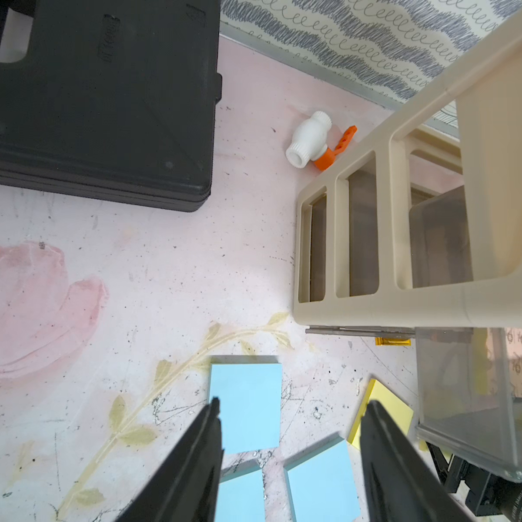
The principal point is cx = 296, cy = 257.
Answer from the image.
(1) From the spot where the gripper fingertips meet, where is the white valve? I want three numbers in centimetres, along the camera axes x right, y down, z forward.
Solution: 2.0, -17.6, 27.5
